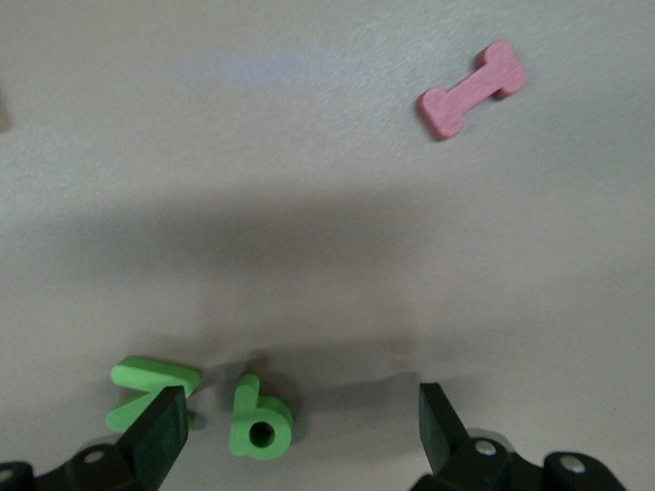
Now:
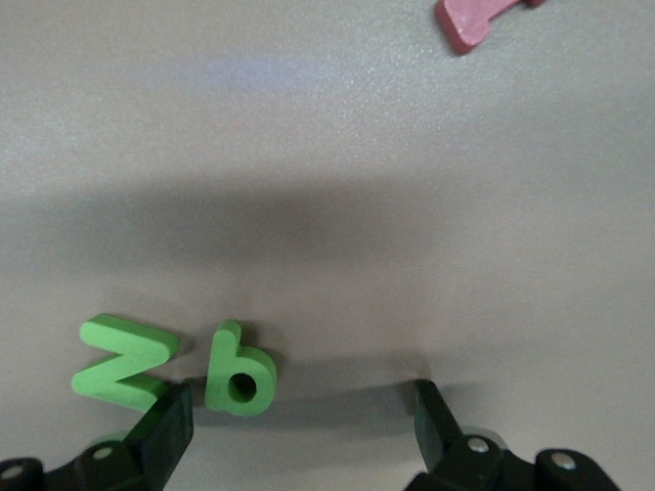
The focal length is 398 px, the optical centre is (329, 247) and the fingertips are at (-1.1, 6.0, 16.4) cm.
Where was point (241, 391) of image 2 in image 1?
[261, 436]
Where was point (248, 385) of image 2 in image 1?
[267, 431]
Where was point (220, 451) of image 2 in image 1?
[244, 489]
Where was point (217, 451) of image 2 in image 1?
[241, 489]
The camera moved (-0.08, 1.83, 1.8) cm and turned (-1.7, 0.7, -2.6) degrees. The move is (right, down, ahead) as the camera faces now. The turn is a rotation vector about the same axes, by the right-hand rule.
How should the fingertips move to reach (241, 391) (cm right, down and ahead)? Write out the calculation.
In image 1: (261, 436)
Lens distortion: small
With the camera's turn undone = (261, 436) rotated by (1.7, -0.7, 2.6) degrees = (249, 419)
Disparity in y = 419 - 391 = 28 px
Pixels from centre = 419 - 247 = 172 px
Depth = (focal length × move down - pixels from centre × move ahead) / disparity = (398 × 1.83 - 172 × 1.8) / 28 = (728.34 - 309.6) / 28 = 418.74 / 28 = 15.0 cm
Right of the camera = (x - centre x) × depth / focal length = (241 - 329) × 15.0 / 398 = -3.3 cm
Down from the camera = (y - centre y) × depth / focal length = (391 - 247) × 15.0 / 398 = 5.4 cm
Offset = (right, down, depth) - fingertips = (-3.3, 5.4, 15.0) - (-1.1, 6.0, 16.4) = (-2.2, -0.6, -1.4) cm
Is that point where the fingertips would close? maybe
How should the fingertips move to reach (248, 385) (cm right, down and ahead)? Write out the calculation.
In image 1: (267, 431)
Lens distortion: small
With the camera's turn undone = (267, 431) rotated by (1.7, -0.7, 2.6) degrees = (255, 414)
Disparity in y = 414 - 385 = 29 px
Pixels from centre = 414 - 247 = 167 px
Depth = (focal length × move down - pixels from centre × move ahead) / disparity = (398 × 1.83 - 167 × 1.8) / 29 = (728.34 - 300.6) / 29 = 427.74 / 29 = 14.7 cm
Right of the camera = (x - centre x) × depth / focal length = (248 - 329) × 14.7 / 398 = -3.0 cm
Down from the camera = (y - centre y) × depth / focal length = (385 - 247) × 14.7 / 398 = 5.1 cm
Offset = (right, down, depth) - fingertips = (-3.0, 5.1, 14.7) - (-1.1, 6.0, 16.4) = (-1.9, -0.9, -1.7) cm
Is that point where the fingertips would close? maybe
